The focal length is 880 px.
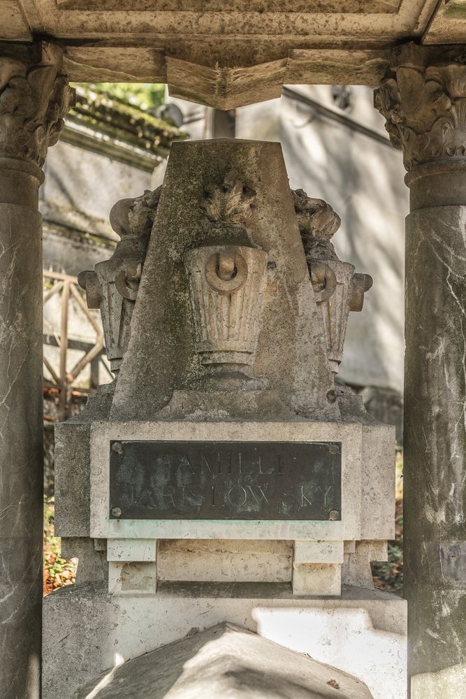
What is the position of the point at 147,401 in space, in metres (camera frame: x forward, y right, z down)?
(4.66, -0.46, 0.28)

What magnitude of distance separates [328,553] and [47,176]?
897 cm

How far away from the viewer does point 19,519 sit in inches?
189

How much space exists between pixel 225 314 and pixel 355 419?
920 mm

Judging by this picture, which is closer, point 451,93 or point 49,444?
point 451,93

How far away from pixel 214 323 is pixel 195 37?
5.83 ft

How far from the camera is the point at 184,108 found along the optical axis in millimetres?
15711

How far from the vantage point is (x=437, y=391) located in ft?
16.1

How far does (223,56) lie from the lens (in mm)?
5180

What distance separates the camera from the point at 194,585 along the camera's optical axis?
14.6 ft

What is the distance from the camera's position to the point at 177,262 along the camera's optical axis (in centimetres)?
477

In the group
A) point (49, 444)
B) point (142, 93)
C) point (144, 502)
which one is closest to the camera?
point (144, 502)

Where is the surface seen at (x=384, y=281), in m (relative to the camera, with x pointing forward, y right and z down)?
(15.75, 2.73, -1.22)

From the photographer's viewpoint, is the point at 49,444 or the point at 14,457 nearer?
the point at 14,457

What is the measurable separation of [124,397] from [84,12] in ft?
7.23

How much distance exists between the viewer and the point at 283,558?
4.50 metres

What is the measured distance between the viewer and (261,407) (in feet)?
14.8

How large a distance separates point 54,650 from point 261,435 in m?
1.48

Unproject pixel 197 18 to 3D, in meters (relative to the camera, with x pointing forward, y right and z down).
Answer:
(5.02, -0.20, -1.89)

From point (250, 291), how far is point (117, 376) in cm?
87

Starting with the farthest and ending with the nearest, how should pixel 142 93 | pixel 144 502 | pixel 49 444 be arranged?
pixel 142 93
pixel 49 444
pixel 144 502

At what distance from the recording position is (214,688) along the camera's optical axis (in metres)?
3.36

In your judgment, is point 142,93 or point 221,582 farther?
point 142,93
